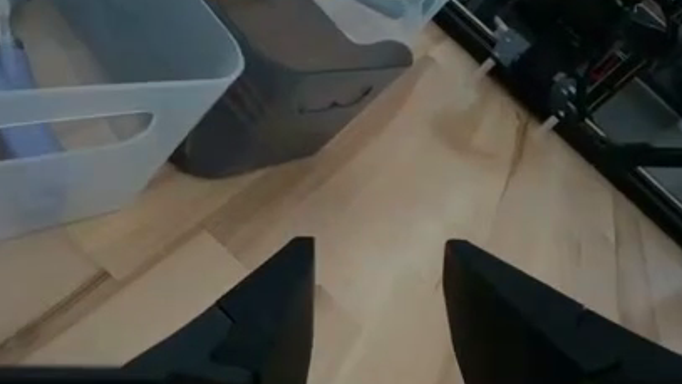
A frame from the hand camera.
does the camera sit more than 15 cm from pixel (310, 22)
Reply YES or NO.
YES

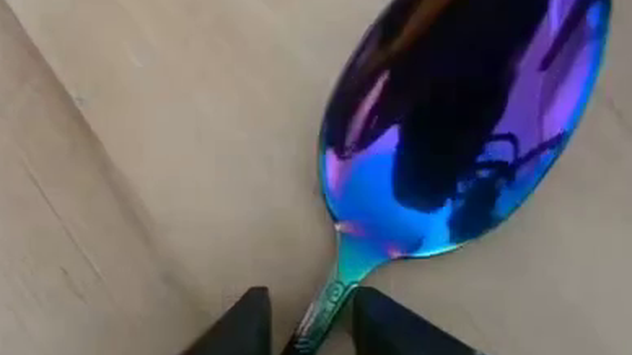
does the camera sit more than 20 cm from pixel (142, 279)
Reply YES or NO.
NO

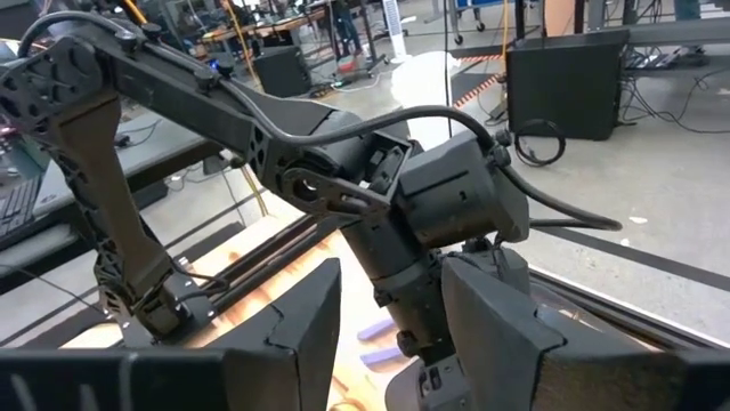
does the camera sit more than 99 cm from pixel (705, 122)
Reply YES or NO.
YES

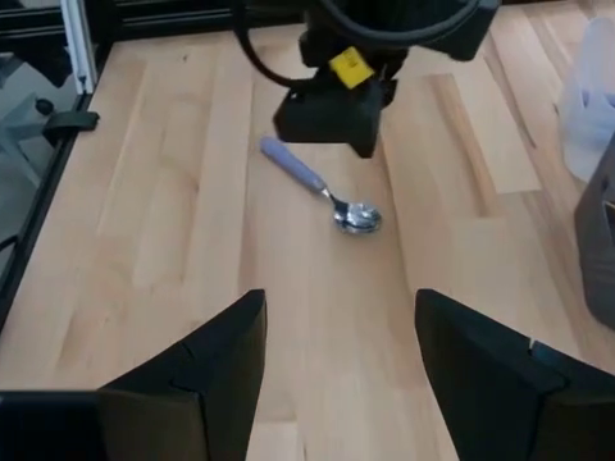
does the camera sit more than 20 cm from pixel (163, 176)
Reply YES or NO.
YES

